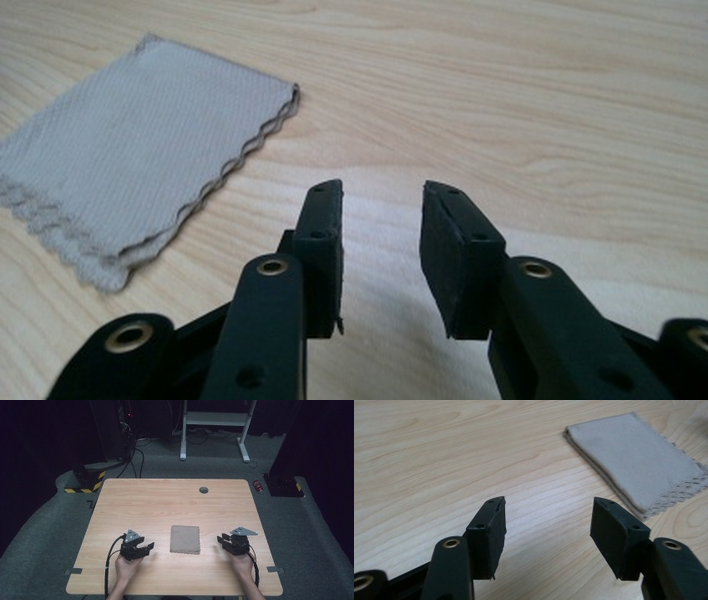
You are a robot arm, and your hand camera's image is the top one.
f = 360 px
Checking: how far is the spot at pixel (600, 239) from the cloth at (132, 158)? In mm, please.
211
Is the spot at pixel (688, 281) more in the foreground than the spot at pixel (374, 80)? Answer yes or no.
Yes.
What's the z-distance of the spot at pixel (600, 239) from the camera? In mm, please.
132
